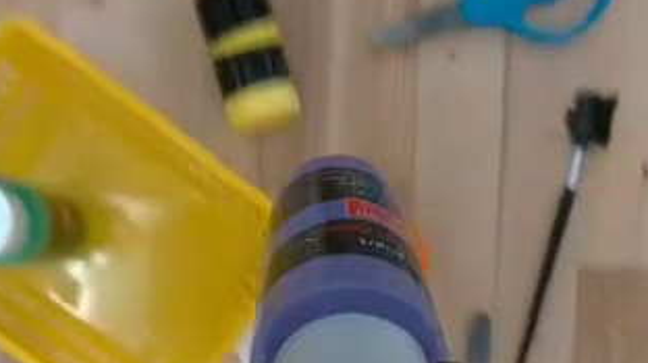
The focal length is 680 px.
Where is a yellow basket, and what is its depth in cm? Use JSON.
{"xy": [119, 318], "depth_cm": 32.9}
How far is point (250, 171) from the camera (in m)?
0.33
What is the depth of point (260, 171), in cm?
33.1
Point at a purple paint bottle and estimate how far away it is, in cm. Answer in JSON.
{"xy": [345, 343], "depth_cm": 9.7}
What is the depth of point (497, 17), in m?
0.33
